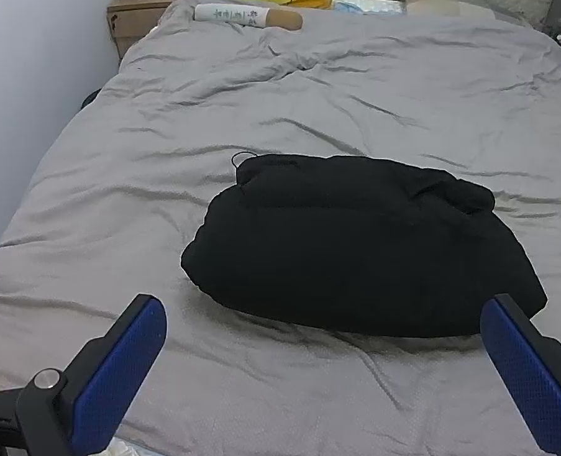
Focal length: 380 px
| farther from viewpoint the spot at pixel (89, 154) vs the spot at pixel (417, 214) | The spot at pixel (89, 154) |
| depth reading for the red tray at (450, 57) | Red tray not found |
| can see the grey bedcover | Y |
